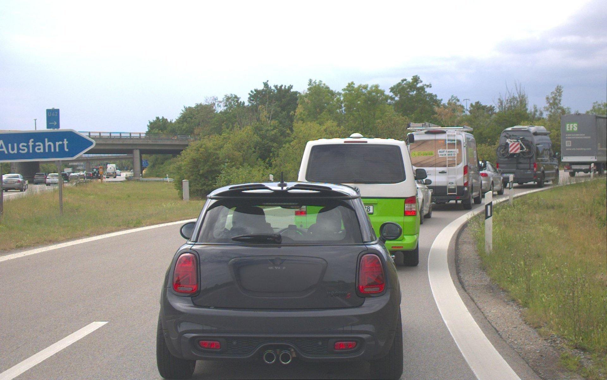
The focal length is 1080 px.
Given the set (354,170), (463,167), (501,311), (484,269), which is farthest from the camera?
(463,167)

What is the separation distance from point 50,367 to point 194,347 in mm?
1780

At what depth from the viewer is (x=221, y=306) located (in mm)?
7261

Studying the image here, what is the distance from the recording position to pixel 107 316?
1120cm

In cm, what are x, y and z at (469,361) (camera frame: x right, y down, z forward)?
(132, 137, 852)

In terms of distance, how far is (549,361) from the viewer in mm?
9093

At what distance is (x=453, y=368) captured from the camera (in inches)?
328

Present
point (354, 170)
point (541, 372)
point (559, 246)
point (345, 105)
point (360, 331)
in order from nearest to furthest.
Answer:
point (360, 331), point (541, 372), point (354, 170), point (559, 246), point (345, 105)

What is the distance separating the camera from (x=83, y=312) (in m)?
11.6

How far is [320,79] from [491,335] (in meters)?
70.4

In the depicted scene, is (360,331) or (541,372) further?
(541,372)

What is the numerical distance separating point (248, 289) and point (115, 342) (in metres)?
2.69

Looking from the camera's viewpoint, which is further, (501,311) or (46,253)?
(46,253)

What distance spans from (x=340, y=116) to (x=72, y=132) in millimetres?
44833

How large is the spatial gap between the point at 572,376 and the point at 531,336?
2.04 m

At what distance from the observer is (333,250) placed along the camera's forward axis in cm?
725

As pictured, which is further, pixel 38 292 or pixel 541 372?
pixel 38 292

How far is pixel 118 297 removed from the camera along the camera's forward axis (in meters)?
12.7

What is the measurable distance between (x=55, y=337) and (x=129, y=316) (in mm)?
1430

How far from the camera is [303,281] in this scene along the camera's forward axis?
287 inches

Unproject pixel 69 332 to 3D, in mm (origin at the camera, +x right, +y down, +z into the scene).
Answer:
(-2164, 1353, 10094)

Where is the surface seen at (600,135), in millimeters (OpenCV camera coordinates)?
(17224, -2889, 62449)

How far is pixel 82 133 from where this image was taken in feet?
113
